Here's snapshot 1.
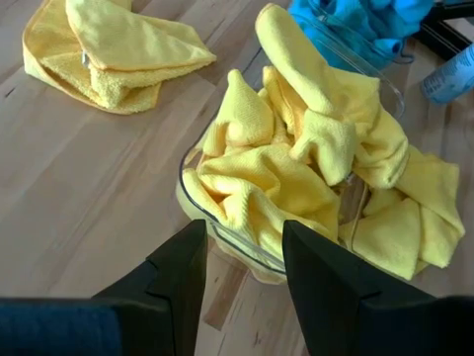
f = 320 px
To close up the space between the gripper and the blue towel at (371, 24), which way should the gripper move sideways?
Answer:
right
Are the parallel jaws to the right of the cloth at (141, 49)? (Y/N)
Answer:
Y
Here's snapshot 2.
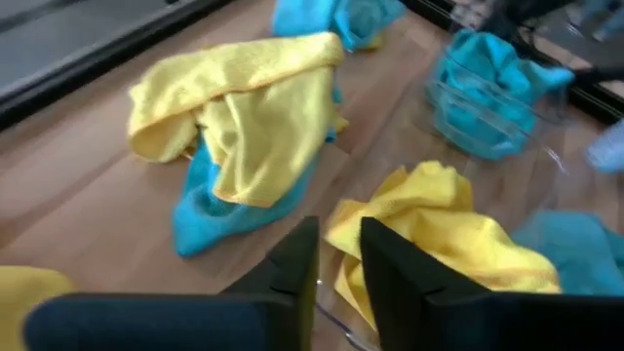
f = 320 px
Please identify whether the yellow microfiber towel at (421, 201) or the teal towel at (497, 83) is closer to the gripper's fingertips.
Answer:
the yellow microfiber towel
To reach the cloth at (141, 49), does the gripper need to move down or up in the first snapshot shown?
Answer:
up
